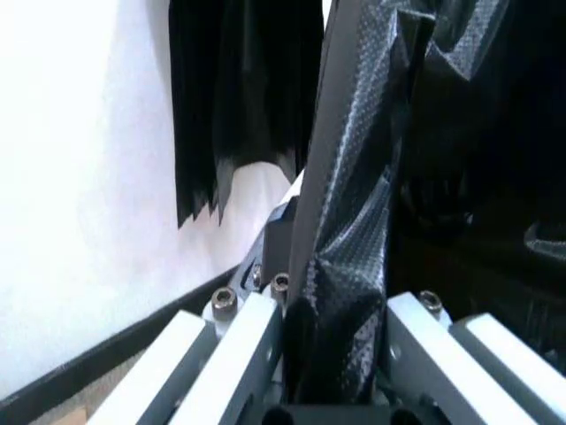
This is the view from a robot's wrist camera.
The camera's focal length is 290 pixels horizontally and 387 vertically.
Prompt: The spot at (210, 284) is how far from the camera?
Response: Roughly 22.7 inches

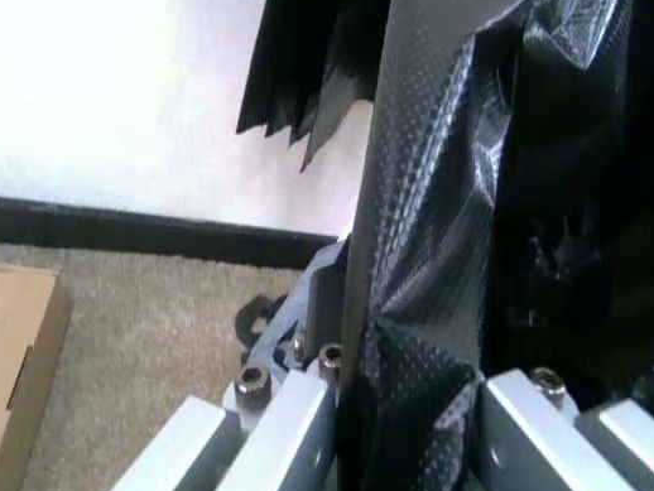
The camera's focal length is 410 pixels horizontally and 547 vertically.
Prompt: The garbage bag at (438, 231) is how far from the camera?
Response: Roughly 3.3 inches

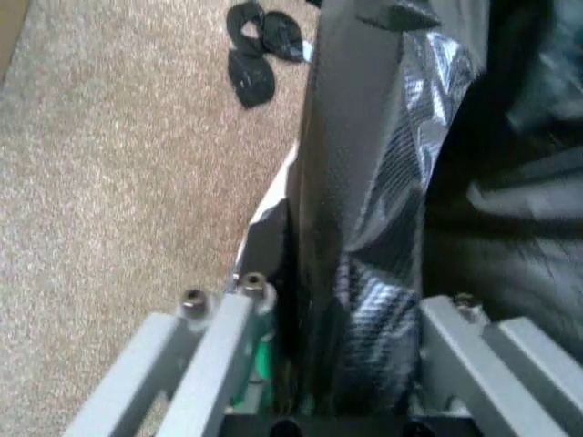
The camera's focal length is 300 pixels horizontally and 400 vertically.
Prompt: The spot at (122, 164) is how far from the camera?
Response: Roughly 12.0 inches

